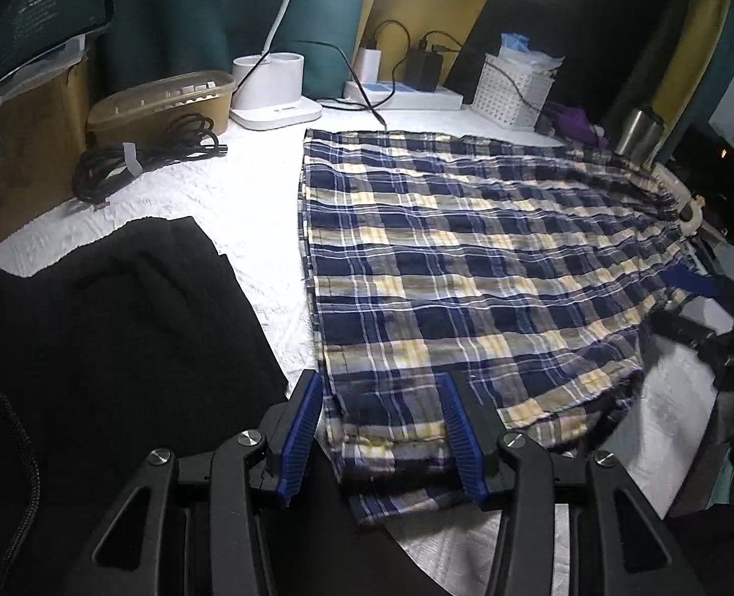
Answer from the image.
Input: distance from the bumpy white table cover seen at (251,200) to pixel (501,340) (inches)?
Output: Around 7.7 inches.
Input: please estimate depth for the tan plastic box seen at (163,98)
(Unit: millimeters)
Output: Its depth is about 213 millimeters.
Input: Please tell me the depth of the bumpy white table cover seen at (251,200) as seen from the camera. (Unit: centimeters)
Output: I'd estimate 21.6 centimeters.
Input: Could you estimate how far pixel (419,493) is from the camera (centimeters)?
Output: I'd estimate 11.1 centimeters.
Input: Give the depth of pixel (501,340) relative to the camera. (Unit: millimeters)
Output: It's roughly 159 millimeters from the lens.
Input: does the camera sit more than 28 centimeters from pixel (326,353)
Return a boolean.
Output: false
